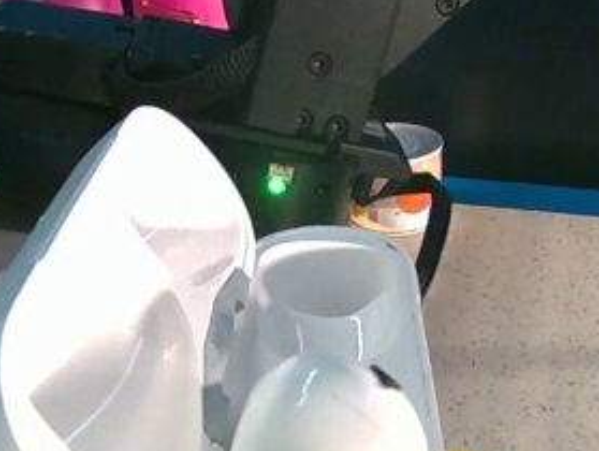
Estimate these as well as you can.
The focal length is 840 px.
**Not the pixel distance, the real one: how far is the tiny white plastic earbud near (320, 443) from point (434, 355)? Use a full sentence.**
The segment joining the tiny white plastic earbud near (320, 443) and point (434, 355) has a length of 44.2 cm.

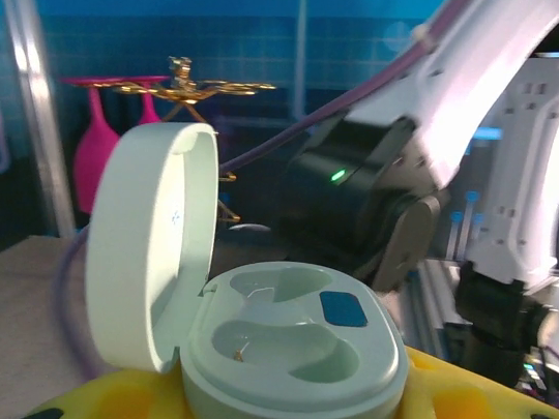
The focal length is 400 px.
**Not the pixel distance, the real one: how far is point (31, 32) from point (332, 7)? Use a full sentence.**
The segment joining point (31, 32) and point (332, 7) has a length of 53.4 cm.

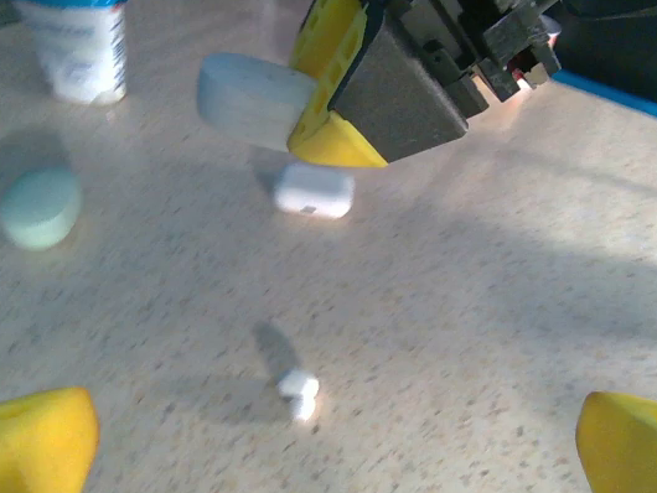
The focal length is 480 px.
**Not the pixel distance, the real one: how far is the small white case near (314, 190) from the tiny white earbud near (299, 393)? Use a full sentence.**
The segment joining the small white case near (314, 190) and the tiny white earbud near (299, 393) has a length of 15.4 cm.

